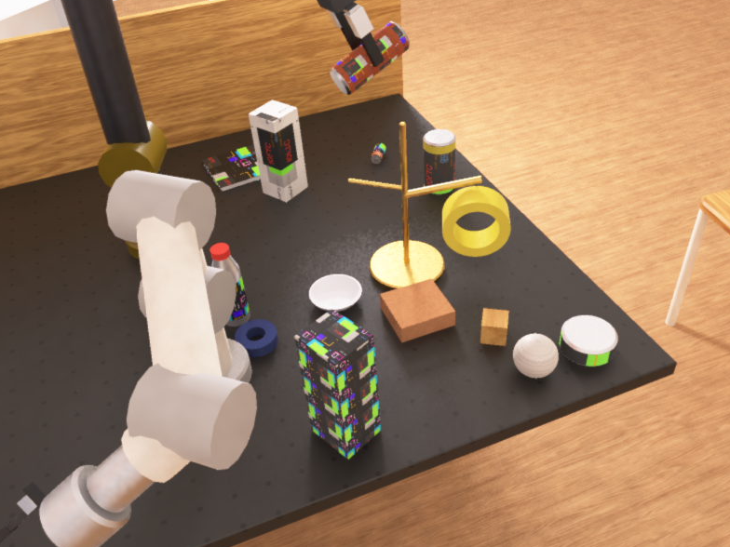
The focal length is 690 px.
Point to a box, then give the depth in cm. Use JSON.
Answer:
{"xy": [340, 381], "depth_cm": 86.2}

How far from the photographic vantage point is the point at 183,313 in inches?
30.08

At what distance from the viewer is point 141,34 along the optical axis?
4.914ft

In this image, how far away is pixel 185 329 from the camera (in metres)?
0.753

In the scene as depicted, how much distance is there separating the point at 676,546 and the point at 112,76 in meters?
1.555

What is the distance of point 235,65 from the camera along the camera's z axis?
1.615m

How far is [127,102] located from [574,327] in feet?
2.695

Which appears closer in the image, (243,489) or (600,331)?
(243,489)

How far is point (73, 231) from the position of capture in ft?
4.698

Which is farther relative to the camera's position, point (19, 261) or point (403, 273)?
point (19, 261)

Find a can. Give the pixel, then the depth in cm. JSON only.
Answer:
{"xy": [439, 158], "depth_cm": 138.8}

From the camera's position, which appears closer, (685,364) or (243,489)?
(243,489)

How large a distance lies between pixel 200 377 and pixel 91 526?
19.2 cm

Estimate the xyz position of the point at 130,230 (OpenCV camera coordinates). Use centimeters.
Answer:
(-29.1, -5.4, 86.0)

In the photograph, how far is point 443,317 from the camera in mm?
1130

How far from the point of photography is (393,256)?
4.200 feet

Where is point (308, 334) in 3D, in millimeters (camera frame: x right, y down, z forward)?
(-72, 78, 881)

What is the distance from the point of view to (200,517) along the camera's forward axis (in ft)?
2.986

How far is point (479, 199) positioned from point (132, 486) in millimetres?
675
